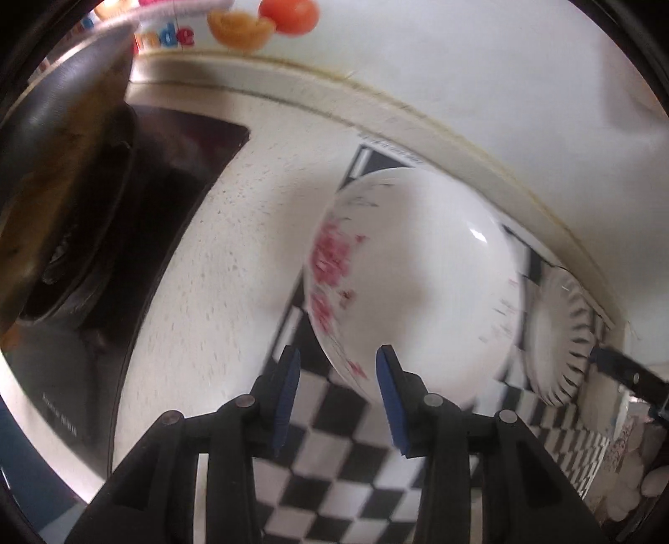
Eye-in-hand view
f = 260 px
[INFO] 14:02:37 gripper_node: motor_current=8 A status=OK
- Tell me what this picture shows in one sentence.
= A two-fingered black gripper reaches toward a white dish with pink flowers on a black-and-white checkered mat, with a pan on a black stove to the left.
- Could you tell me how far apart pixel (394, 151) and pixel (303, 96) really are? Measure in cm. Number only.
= 11.4
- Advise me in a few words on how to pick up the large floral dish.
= Grip the rim gently, keep it level.
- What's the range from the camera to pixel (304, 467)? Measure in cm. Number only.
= 15.2
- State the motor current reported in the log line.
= The log line reports a motor current of 8 A.
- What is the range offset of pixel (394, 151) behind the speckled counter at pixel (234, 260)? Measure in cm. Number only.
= 4.9
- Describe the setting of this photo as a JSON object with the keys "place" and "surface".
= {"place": "kitchen", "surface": "pale speckled countertop"}
